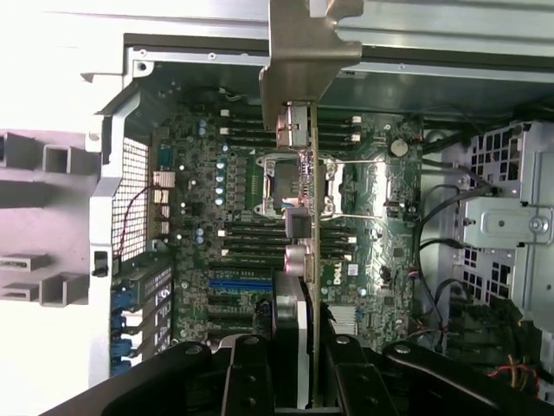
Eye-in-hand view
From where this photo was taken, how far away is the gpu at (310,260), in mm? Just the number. 130
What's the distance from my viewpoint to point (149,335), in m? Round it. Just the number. 0.33
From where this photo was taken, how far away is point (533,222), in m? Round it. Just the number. 0.32
